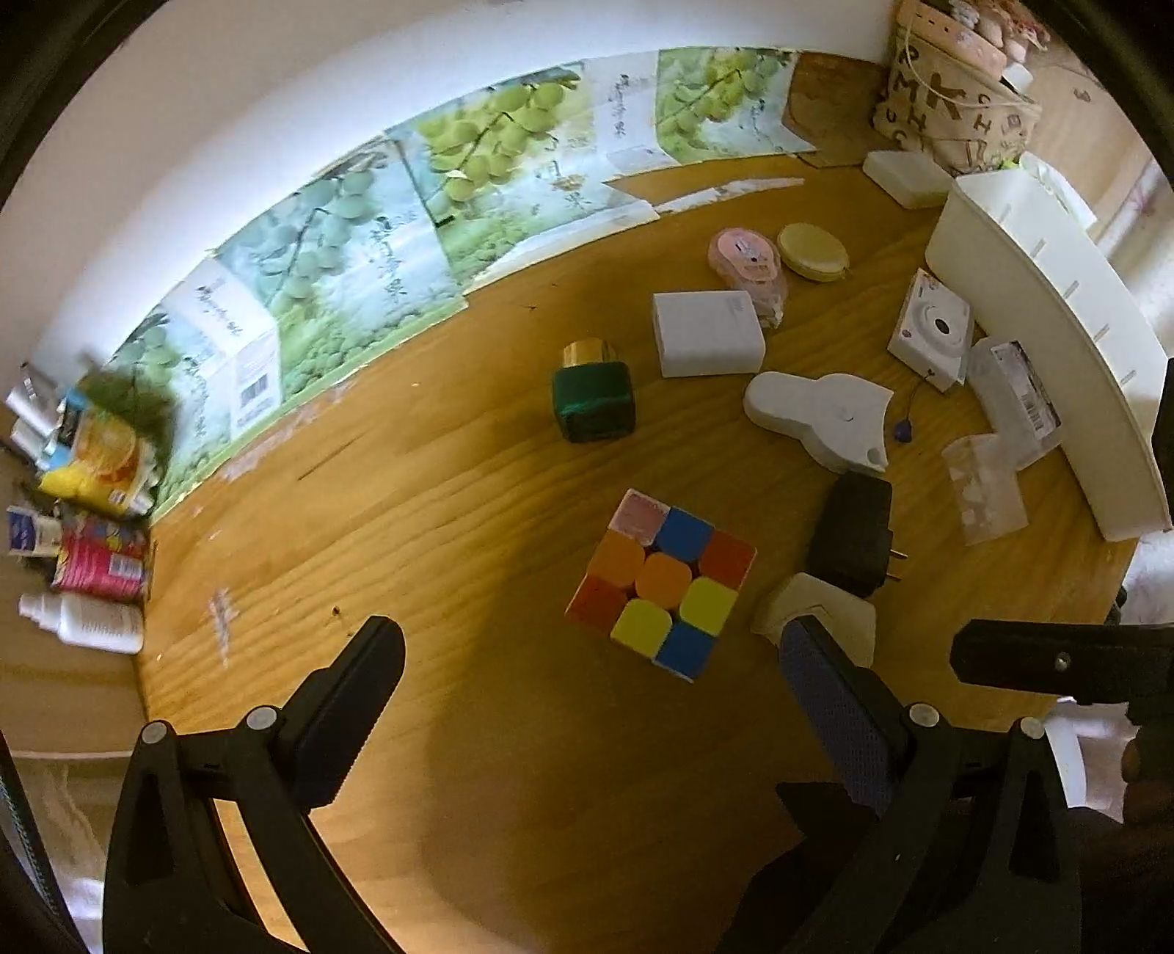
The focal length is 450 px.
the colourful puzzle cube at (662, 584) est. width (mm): 53
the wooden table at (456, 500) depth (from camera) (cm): 23.3
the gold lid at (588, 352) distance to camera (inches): 8.5
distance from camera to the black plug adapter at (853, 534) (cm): 18.4
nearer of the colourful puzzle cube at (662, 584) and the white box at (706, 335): colourful puzzle cube
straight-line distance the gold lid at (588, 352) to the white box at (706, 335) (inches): 2.5
